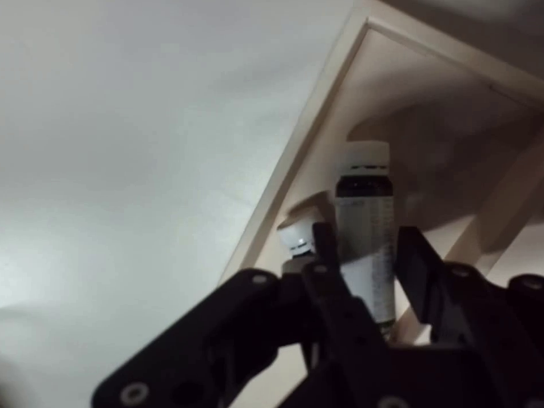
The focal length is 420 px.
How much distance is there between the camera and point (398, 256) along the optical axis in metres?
0.166

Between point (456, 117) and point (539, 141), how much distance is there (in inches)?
1.28

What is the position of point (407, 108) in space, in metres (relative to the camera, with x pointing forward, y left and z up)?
(0.174, -0.057, 0.040)

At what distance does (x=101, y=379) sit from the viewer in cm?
27.7

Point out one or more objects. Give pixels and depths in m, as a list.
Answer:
- small dark bottle [363,212]: 0.163 m

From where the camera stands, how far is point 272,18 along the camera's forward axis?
17.8cm

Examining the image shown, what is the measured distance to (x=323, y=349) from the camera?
9.8 cm

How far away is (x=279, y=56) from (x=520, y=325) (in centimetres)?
13.9

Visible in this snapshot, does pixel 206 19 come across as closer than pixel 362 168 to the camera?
No

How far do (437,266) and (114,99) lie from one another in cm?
16.7

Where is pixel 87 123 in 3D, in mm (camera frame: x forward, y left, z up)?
(218, 93, 41)

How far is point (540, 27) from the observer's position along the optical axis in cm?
15.4

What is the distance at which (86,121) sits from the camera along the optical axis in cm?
21.7

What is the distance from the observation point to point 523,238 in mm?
177

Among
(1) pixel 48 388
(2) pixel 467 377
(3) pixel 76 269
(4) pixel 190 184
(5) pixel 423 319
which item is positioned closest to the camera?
(2) pixel 467 377

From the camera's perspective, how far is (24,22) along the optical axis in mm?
208

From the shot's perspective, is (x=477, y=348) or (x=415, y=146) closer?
(x=477, y=348)

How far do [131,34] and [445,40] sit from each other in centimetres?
13.7
